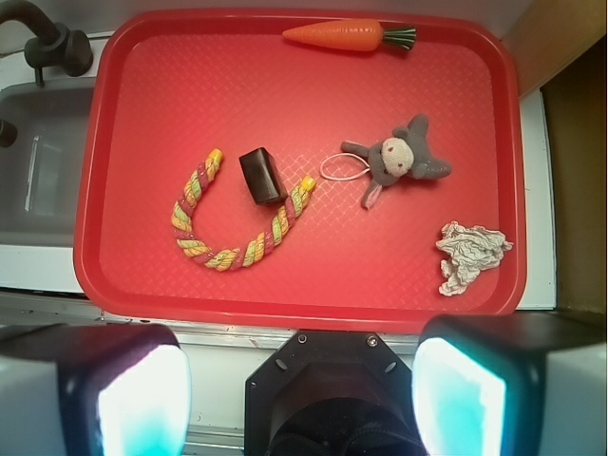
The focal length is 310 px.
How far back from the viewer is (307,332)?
0.26 m

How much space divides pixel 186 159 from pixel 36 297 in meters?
0.21

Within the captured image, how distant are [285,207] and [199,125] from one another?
117mm

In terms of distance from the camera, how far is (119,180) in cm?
29.3

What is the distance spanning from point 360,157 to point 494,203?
130 millimetres

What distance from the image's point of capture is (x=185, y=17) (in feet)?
0.96

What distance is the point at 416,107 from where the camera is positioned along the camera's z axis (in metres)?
0.29

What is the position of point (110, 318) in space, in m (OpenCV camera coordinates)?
(-0.168, 0.081, 0.288)

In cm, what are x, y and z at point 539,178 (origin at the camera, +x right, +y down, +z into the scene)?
(23.6, -5.1, 27.9)

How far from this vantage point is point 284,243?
281 mm

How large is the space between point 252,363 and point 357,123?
0.24m

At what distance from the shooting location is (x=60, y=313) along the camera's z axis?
0.968 ft

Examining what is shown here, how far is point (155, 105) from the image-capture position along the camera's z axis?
300 mm

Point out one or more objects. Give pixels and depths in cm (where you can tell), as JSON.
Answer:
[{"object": "red tray", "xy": [286, 303], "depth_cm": 27.6}, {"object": "dark block", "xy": [262, 176], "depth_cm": 25.3}, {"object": "white paper", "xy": [468, 252], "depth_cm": 25.7}, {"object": "toy carrot", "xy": [347, 36], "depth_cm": 28.8}, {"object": "curved rope toy", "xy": [233, 254]}, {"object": "grey plush mouse", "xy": [400, 158], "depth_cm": 25.2}]

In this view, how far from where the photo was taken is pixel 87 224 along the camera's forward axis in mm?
279
